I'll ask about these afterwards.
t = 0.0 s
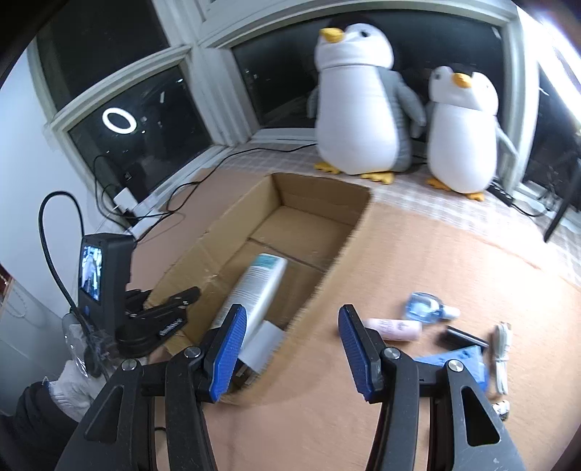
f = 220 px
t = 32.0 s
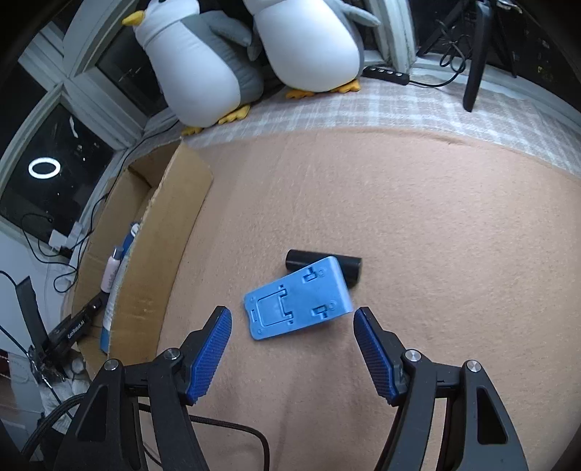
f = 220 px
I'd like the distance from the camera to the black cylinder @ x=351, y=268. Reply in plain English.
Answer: Looks like 139 millimetres.
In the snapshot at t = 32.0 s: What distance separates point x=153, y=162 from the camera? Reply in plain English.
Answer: Its depth is about 249 millimetres.
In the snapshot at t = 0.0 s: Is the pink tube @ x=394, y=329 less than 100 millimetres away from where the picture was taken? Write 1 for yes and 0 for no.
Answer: 0
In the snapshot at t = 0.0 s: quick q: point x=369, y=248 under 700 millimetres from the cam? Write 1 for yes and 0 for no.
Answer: 1
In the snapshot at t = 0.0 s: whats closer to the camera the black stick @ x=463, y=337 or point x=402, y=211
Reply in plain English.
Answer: The black stick @ x=463, y=337, it seems.
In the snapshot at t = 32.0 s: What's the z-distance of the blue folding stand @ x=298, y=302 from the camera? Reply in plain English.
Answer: It's about 142 millimetres away.
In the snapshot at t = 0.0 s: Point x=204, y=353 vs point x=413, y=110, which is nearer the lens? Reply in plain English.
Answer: Point x=204, y=353 sits closer.
